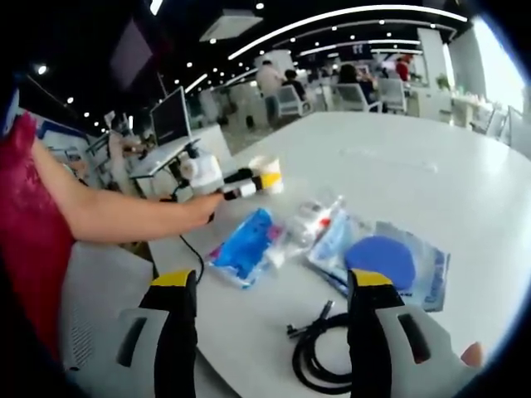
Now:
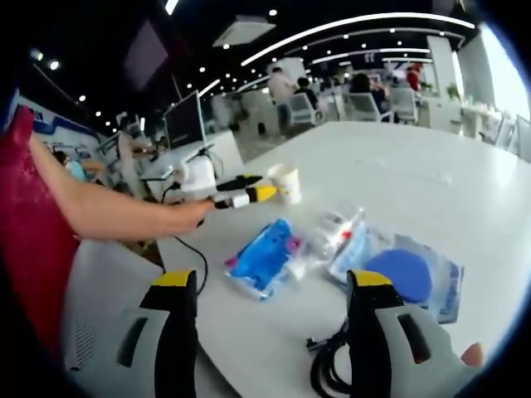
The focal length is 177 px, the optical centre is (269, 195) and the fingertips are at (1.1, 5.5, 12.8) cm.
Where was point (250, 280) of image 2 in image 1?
[232, 269]
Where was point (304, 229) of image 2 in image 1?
[285, 217]
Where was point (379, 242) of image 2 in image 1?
[360, 229]
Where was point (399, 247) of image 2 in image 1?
[380, 234]
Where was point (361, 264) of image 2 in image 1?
[341, 252]
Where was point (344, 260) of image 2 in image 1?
[324, 248]
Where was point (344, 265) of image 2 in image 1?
[324, 252]
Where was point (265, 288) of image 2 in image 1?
[247, 277]
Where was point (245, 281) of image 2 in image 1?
[228, 270]
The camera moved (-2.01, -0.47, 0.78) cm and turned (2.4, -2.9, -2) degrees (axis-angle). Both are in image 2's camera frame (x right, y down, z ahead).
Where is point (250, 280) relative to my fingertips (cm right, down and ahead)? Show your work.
In image 1: (232, 269)
Lens distortion: too large to triangulate
Depth ≈ 24.2 cm
Right of the camera ≈ -2.8 cm
Down from the camera ≈ 12.7 cm
Offset = (right, down, depth) − fingertips = (-2.8, 12.7, 24.2) − (1.1, 5.5, 12.8) = (-3.9, 7.2, 11.4) cm
Would closing now pinch that exact spot? no
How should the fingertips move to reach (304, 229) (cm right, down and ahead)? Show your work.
In image 1: (285, 217)
Lens distortion: too large to triangulate
Depth ≈ 33.2 cm
Right of the camera ≈ 6.9 cm
Down from the camera ≈ 6.5 cm
Offset = (right, down, depth) − fingertips = (6.9, 6.5, 33.2) − (1.1, 5.5, 12.8) = (5.8, 1.0, 20.4) cm
Would closing now pinch that exact spot? no
